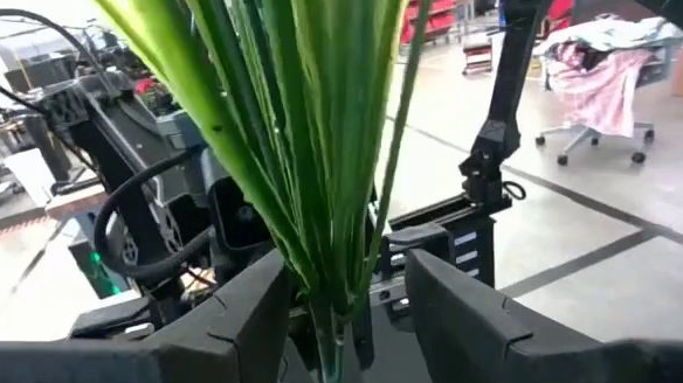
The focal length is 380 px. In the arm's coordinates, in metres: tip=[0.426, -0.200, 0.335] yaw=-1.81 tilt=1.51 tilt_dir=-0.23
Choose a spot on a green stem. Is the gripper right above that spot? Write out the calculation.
Green stem: at (330, 328)
Going straight down, the gripper lands at: (353, 269)
Gap right in the image ≈ -0.010 m
Gap up in the image ≈ -0.004 m
Image right, in the arm's axes = (cos(yaw), sin(yaw)) = (cos(-1.81), sin(-1.81)) = (-0.237, -0.972)
Image up, in the arm's axes = (-sin(yaw), cos(yaw)) = (0.972, -0.237)
Move = gap right × image right + gap up × image up = -0.010 × (-0.237, -0.972) + (-0.004) × (0.972, -0.237) = (-0.002, 0.011) m
Goal = tip + move = (0.426, -0.200) + (-0.002, 0.011) = (0.424, -0.189) m
Length of the move = √((-0.002)² + 0.011²) = 0.011 m
Lined up (within 0.02 m)? 0.011 < 0.02, so yes
